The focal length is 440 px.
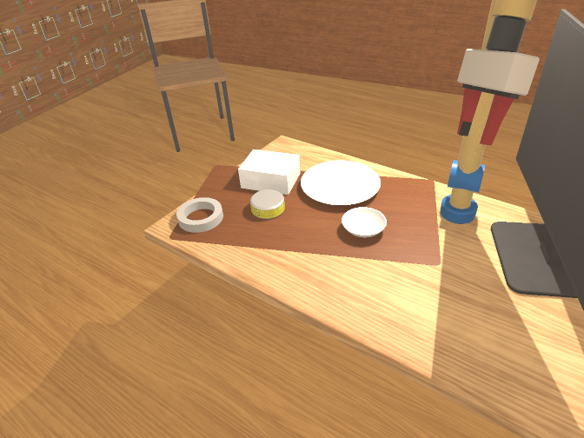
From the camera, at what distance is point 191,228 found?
1.055 meters

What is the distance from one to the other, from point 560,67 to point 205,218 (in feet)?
2.724

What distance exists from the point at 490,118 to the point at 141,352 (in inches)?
63.58

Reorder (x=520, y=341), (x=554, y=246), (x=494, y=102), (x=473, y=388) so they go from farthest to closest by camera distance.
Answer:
(x=554, y=246) → (x=520, y=341) → (x=473, y=388) → (x=494, y=102)

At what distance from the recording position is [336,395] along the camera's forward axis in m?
1.579

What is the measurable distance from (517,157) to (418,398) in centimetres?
92.4

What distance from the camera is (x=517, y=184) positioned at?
8.265 ft

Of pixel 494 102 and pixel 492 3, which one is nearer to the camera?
pixel 494 102

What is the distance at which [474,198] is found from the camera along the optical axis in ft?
3.631

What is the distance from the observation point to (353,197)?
1131mm

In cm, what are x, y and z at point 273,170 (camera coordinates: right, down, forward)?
(-4.9, -12.5, 114.4)

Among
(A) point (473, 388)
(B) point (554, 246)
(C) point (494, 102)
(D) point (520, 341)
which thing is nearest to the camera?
(C) point (494, 102)

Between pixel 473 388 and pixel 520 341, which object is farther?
pixel 520 341

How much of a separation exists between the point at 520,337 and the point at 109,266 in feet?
6.270

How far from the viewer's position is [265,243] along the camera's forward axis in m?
1.017

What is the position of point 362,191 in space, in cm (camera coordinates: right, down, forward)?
(18.5, -7.2, 114.7)

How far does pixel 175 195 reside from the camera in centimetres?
261.6

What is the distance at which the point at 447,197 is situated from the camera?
1.058m

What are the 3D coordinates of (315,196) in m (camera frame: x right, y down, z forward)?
(0.061, -0.057, 1.123)

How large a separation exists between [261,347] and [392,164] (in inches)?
59.68

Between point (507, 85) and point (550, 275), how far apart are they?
498 mm

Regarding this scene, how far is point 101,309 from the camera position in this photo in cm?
196.2
